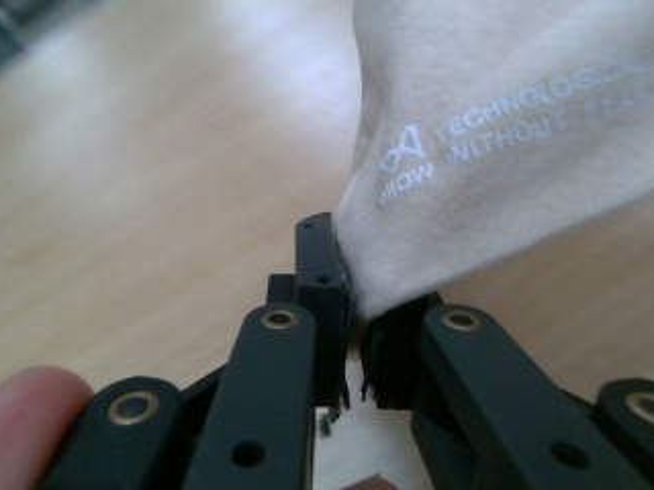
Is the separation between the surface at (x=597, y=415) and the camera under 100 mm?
yes
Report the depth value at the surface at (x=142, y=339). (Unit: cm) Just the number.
15.9
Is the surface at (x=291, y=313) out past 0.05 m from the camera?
yes
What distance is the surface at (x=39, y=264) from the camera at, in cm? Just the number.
20.6
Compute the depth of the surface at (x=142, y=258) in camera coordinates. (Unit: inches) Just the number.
7.2
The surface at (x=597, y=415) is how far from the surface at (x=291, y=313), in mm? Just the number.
46
